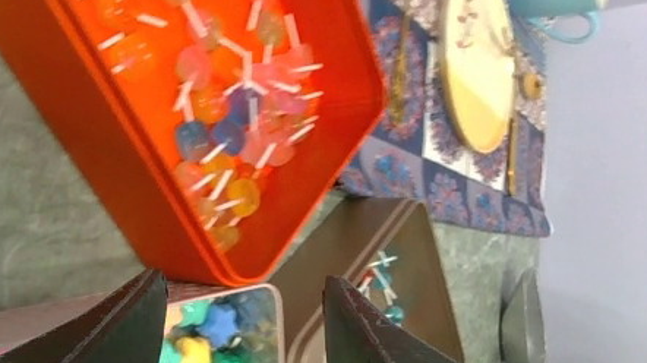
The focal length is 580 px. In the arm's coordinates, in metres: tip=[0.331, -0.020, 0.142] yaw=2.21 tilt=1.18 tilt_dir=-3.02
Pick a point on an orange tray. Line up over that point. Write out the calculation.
Orange tray: at (114, 126)
Spot straight below the gripper: (4, 270)
Error right in the image ≈ 0.019 m
Error up in the image ≈ 0.057 m
Image right, in the arm's axes = (cos(yaw), sin(yaw)) = (cos(2.21), sin(2.21)) = (-0.597, 0.803)
Image up, in the arm's axes = (-sin(yaw), cos(yaw)) = (-0.803, -0.597)
Move = error right × image right + error up × image up = 0.019 × (-0.597, 0.803) + 0.057 × (-0.803, -0.597) = (-0.057, -0.019) m
Target = tip + move = (0.331, -0.020) + (-0.057, -0.019) = (0.274, -0.039) m
Distance to move = √((-0.057)² + (-0.019)²) = 0.060 m
Lined up to begin with (within 0.02 m)? 0.060 ≥ 0.02, so no
